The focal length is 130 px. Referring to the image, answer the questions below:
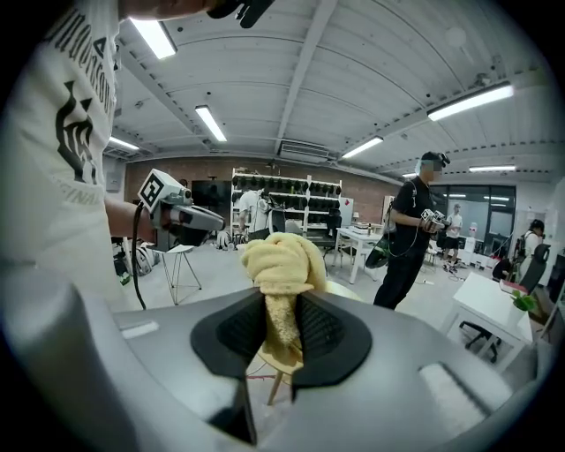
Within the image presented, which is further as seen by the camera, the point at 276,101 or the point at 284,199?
the point at 284,199

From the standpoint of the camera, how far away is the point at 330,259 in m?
3.007

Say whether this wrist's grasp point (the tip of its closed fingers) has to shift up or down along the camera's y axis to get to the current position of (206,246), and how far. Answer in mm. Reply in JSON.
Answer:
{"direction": "down", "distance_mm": 615}

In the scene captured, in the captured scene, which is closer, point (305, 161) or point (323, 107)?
point (323, 107)

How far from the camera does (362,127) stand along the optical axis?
7.461 ft

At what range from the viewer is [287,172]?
410.5 cm

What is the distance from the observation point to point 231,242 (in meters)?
3.182

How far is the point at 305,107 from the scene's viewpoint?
1963 mm

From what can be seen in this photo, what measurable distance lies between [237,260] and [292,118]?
3.166m

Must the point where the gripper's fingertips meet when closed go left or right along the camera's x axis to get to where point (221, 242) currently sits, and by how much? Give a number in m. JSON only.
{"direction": "left", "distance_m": 1.580}

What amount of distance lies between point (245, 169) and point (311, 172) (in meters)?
2.108

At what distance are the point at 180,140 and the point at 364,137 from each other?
16.321ft

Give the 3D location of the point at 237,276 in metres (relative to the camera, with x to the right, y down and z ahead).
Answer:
(-0.793, 0.935, 2.074)

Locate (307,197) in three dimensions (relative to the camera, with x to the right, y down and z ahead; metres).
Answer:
(0.644, -0.683, 3.736)

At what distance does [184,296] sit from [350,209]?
4.567 metres

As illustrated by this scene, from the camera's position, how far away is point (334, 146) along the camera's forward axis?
11.104 ft

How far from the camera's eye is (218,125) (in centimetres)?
203.1

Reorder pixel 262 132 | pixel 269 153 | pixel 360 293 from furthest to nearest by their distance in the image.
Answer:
1. pixel 269 153
2. pixel 262 132
3. pixel 360 293

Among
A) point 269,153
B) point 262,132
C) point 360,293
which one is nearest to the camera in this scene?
point 360,293

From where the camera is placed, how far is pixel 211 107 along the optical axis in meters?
1.858

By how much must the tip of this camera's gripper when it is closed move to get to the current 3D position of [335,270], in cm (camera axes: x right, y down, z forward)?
(103.3, 94.6, 239.7)

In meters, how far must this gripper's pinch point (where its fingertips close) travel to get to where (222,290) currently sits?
2.024

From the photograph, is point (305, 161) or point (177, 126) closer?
point (177, 126)

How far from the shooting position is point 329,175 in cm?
435.4

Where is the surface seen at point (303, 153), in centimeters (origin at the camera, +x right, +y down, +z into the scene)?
(49.9, -187.4, 341.8)

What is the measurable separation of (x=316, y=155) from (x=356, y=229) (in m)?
2.378

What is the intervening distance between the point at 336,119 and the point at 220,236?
3696 millimetres
